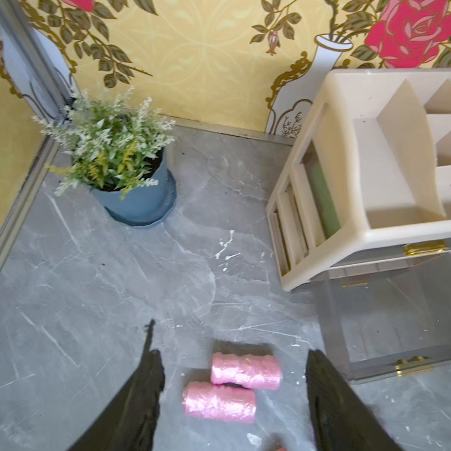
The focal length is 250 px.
Scanning the photo from the right edge inward, does the pink roll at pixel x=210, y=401 show up later than the potted plant?
Answer: no
Is it wrong to say that the pink roll sits left of the potted plant from the camera's point of view?
Answer: yes
